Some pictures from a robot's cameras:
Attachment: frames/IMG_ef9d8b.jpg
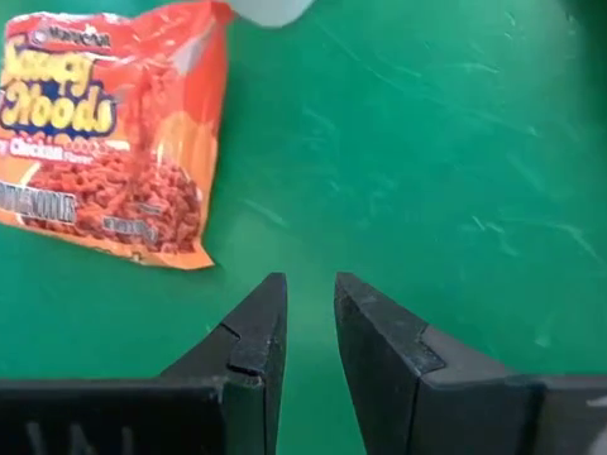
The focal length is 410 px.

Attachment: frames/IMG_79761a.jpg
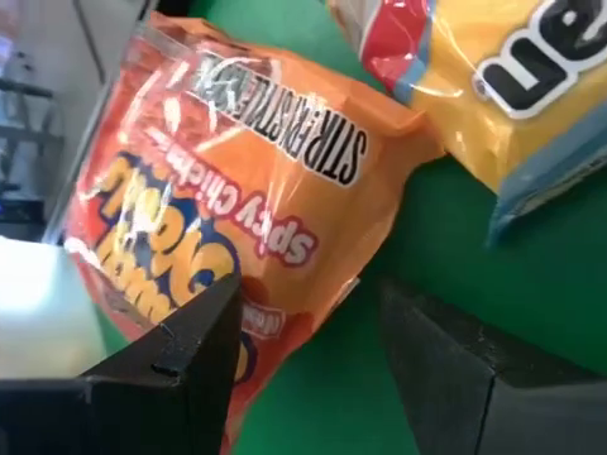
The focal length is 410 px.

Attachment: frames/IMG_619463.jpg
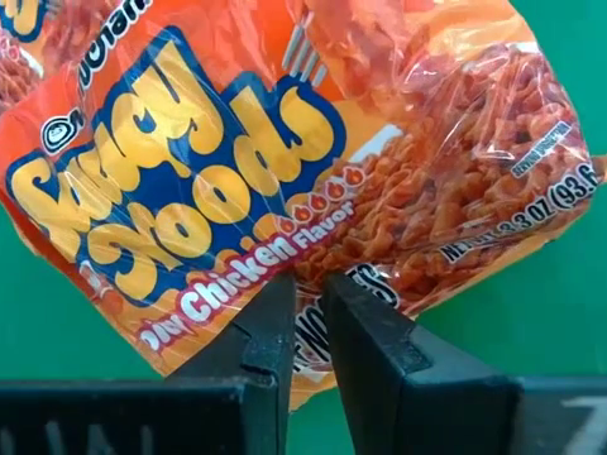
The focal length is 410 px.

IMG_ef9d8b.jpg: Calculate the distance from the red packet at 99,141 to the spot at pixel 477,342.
It comes to 18.0 centimetres.
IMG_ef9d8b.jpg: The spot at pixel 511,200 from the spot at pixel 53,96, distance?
Roughly 21.0 centimetres in a straight line.
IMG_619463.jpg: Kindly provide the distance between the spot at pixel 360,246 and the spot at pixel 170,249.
Best guess: 4.8 centimetres.
